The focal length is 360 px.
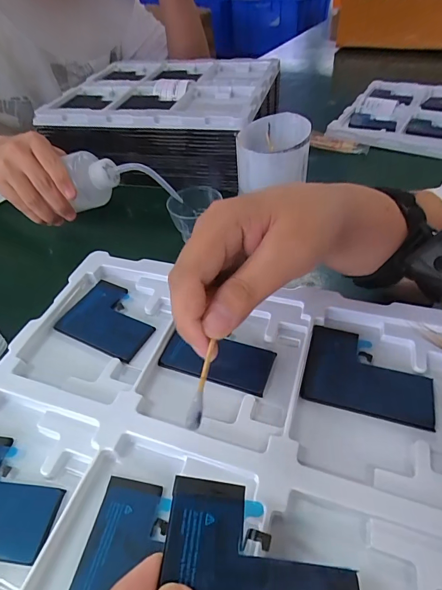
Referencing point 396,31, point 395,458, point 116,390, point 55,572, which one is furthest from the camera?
point 396,31

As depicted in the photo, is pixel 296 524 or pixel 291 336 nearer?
pixel 296 524

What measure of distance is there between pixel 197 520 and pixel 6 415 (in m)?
0.166

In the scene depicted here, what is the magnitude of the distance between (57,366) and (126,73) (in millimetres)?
564

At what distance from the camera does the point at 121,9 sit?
2.217 ft

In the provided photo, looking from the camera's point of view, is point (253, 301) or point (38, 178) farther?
point (38, 178)

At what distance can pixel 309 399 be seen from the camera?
0.230 metres

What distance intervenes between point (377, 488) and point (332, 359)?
0.271 feet

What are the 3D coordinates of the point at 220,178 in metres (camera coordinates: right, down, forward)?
(0.000, -0.162, 0.506)

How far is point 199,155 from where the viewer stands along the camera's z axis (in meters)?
0.490

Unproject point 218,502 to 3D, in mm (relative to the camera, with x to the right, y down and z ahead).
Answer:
(-1, 87, 151)

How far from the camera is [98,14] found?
72.7 cm

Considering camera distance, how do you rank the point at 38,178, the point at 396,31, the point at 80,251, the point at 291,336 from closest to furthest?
the point at 291,336 < the point at 38,178 < the point at 80,251 < the point at 396,31

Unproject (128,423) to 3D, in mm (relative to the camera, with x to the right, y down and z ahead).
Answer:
(-56, 78, 218)

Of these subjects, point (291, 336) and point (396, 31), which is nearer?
point (291, 336)

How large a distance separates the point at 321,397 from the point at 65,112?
1.628 feet

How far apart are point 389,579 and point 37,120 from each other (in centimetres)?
60.4

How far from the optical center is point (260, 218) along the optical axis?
0.606ft

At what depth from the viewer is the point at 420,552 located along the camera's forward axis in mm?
167

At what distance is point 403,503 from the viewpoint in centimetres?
17.9

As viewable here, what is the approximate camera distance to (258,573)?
137 mm

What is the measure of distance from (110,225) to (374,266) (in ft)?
1.189

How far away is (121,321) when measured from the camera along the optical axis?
0.289 metres
